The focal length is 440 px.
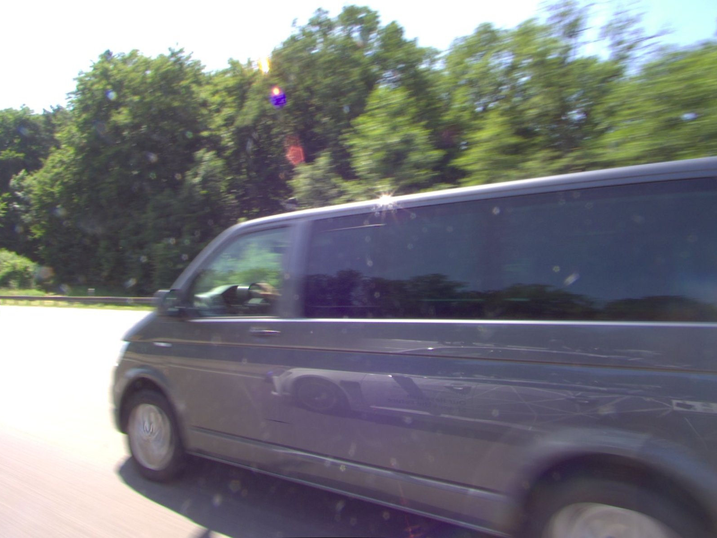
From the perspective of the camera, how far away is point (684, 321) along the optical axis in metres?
1.74

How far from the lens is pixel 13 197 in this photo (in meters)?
62.0

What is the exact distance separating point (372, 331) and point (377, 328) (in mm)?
34

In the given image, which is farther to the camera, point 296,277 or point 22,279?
point 22,279

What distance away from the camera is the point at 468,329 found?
209 cm

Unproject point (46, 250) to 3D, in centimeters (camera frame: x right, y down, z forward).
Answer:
(-3839, -220, 5190)

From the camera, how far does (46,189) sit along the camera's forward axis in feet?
171

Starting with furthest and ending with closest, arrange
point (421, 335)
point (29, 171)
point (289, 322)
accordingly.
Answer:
point (29, 171), point (289, 322), point (421, 335)

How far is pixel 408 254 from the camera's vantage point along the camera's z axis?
7.74ft

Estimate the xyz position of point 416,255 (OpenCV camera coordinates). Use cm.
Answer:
(30, -7, 230)

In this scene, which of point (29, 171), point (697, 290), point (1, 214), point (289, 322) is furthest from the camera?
point (29, 171)

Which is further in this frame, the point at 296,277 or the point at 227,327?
the point at 227,327

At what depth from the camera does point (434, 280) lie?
2294mm

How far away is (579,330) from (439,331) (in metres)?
0.60

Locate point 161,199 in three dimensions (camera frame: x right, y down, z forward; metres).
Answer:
(-19.41, -6.59, 42.26)

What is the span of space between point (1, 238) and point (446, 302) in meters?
70.7

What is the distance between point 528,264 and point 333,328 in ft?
3.46

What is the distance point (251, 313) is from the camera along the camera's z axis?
2764 mm

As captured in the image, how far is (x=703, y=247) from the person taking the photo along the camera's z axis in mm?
1725

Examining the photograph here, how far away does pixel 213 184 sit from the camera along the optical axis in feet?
133

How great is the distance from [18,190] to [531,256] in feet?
240

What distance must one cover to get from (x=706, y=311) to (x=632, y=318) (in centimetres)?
26

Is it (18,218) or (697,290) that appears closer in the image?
(697,290)
